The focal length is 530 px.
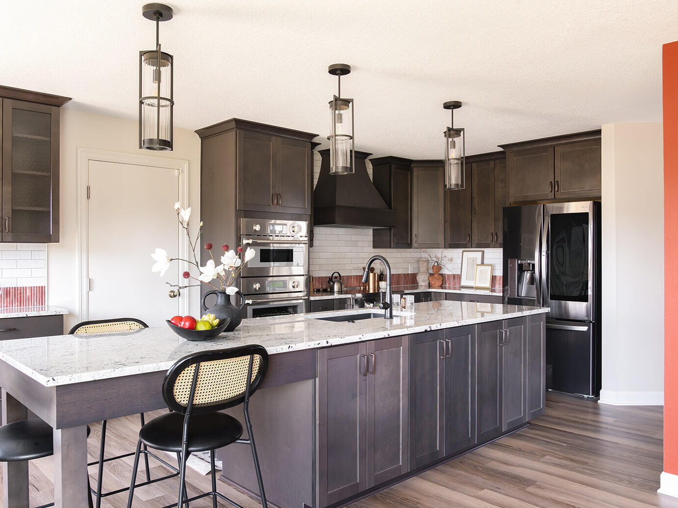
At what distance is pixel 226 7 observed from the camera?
8.73 ft

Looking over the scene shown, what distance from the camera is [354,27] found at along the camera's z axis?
2910 millimetres

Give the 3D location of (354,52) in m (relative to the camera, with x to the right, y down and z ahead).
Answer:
(0.10, -1.25, 3.27)

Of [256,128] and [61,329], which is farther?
[256,128]

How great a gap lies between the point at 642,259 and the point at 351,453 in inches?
146

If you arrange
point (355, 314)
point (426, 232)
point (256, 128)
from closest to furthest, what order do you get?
point (355, 314), point (256, 128), point (426, 232)

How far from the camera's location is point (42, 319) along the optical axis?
3886 millimetres

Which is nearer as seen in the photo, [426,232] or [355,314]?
[355,314]

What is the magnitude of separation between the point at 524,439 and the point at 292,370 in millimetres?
2306

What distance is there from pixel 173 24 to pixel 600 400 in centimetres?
488

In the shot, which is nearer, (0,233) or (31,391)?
(31,391)

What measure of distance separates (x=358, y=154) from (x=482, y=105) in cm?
216

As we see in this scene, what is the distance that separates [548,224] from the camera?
18.0 feet

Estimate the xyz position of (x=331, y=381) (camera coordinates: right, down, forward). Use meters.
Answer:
(-0.04, 0.66, 2.71)

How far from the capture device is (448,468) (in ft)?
11.1

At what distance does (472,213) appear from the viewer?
6734 millimetres

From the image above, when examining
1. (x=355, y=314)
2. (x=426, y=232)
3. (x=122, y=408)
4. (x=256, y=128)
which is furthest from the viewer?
(x=426, y=232)

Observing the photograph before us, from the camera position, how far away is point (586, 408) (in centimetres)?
485

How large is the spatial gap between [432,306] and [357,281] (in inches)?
99.7

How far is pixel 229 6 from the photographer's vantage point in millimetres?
2647

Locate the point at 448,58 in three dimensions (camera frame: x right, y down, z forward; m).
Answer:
(0.70, -1.25, 3.40)

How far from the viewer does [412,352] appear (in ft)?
10.4

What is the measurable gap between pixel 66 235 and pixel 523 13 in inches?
150
